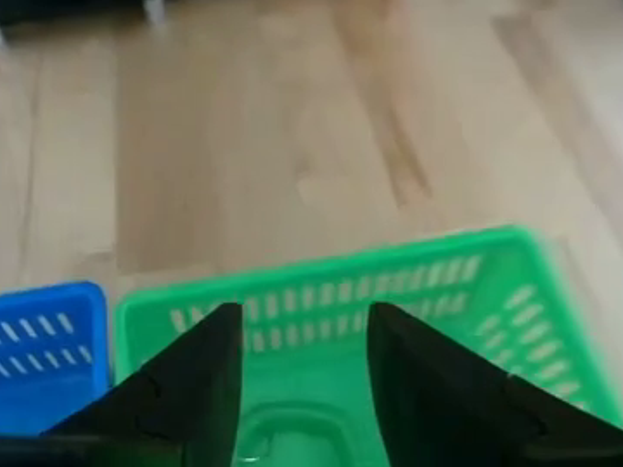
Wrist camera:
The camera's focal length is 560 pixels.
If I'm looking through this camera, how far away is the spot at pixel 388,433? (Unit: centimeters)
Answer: 9.4 cm
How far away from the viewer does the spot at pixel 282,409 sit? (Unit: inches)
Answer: 8.7 in
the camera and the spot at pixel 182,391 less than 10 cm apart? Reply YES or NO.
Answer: YES
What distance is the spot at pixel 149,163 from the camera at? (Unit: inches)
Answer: 11.5 in
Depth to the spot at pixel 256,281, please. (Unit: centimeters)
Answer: 19.6 cm
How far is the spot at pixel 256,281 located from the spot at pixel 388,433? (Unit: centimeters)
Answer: 10.9 cm
